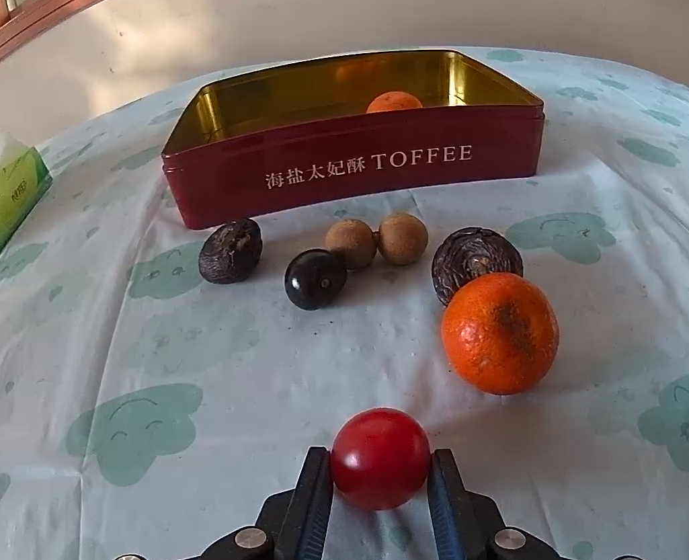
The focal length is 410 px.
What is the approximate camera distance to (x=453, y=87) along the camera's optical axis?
365mm

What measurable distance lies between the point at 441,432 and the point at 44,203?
0.434 m

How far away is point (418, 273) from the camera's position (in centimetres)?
18.9

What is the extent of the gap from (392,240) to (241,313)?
75mm

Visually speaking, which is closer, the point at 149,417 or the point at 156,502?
the point at 156,502

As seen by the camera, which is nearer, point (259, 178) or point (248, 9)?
point (259, 178)

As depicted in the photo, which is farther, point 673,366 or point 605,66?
point 605,66

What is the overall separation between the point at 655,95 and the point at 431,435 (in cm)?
63.0

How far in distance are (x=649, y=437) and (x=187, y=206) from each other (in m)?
0.258

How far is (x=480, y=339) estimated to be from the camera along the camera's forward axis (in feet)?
0.401

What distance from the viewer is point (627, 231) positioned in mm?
201

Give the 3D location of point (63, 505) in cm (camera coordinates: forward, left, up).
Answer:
(12.2, 11.9, -8.4)

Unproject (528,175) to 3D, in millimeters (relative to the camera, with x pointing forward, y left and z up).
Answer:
(250, -119, 73)

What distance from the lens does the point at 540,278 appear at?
0.592ft

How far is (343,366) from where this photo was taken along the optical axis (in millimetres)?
156

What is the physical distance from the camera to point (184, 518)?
0.117 meters

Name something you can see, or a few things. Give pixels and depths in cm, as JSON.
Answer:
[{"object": "red toffee tin", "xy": [363, 173], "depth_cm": 23.6}, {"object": "small red tomato", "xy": [381, 458], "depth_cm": 9.9}, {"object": "large orange", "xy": [501, 334], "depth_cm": 12.0}, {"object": "black plum", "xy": [316, 279], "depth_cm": 17.1}]

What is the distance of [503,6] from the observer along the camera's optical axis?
589 millimetres
